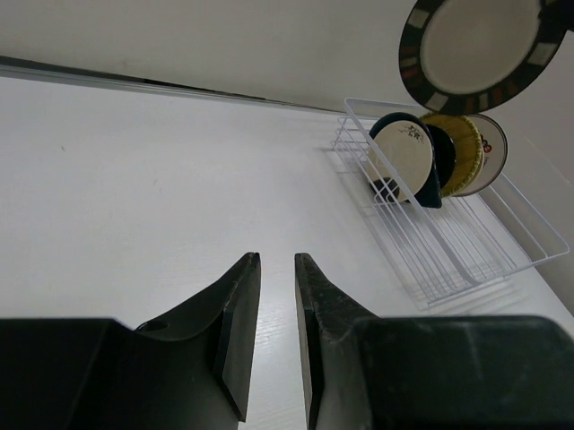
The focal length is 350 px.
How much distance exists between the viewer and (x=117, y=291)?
0.39 meters

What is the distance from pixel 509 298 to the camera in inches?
26.03

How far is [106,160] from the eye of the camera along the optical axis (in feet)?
1.67

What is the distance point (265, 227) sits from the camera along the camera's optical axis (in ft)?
1.78

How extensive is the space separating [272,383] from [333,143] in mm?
519

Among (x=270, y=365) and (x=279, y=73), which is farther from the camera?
(x=279, y=73)

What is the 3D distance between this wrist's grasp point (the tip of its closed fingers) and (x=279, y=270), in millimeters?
358

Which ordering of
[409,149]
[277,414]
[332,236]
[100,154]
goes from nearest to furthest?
[277,414] < [100,154] < [332,236] < [409,149]

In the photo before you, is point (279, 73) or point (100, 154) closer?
point (100, 154)

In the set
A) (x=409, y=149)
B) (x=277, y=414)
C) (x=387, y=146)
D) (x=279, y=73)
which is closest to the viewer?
(x=277, y=414)

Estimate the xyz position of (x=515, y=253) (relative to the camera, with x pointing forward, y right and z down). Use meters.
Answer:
(0.769, 0.500, 0.075)

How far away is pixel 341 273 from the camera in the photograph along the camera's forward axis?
543 millimetres

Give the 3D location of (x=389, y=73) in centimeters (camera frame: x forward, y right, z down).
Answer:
(87.2, 25.0, -36.6)

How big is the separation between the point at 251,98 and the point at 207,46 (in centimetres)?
14.9

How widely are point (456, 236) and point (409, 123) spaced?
0.27m

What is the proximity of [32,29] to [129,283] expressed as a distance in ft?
1.47

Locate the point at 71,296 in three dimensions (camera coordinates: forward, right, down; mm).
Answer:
(371, -233, 81)

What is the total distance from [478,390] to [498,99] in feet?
1.86

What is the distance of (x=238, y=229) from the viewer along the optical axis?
1.706 feet

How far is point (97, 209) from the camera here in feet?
1.49

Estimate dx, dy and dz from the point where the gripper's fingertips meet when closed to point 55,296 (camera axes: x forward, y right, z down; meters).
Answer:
(0.216, -0.241, 0.064)

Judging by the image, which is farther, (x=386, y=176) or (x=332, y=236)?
(x=386, y=176)

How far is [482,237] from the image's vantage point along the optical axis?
75.7cm

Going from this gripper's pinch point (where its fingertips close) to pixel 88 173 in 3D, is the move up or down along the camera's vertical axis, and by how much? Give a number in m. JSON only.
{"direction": "up", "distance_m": 0.081}

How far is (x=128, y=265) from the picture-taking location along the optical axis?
420 mm

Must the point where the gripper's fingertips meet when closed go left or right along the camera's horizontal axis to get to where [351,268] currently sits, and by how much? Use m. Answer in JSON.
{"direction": "right", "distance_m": 0.103}

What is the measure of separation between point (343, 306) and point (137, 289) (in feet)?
1.23
